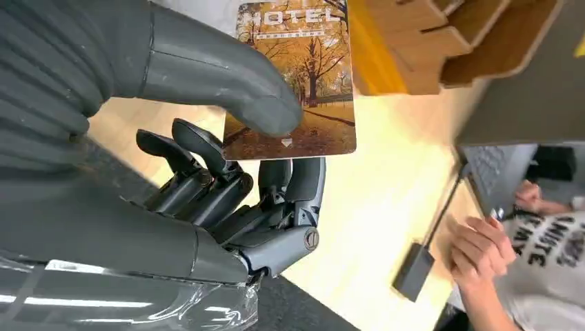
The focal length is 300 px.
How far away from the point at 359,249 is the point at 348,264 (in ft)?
0.076

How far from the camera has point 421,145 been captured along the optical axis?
0.408m

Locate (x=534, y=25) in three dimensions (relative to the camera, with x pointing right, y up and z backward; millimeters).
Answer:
(191, 113, -234)

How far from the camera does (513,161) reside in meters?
0.601

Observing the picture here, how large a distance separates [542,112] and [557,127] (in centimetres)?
3.0

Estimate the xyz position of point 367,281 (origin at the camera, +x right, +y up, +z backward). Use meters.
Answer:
(0.094, -0.145, -0.377)

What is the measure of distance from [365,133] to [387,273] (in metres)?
0.201

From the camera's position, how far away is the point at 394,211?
1.281 feet

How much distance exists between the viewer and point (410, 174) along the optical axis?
40.2cm

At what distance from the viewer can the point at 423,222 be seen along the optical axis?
17.46 inches

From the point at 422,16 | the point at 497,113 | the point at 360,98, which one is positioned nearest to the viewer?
the point at 422,16

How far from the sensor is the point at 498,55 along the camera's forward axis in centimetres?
23.3

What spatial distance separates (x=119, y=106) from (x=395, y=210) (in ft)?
1.095

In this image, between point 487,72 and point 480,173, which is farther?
point 480,173

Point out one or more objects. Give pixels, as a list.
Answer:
- card (296,83)

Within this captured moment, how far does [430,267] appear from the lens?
1.479ft

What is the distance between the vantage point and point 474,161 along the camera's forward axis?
0.487 m

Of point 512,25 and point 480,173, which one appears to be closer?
point 512,25
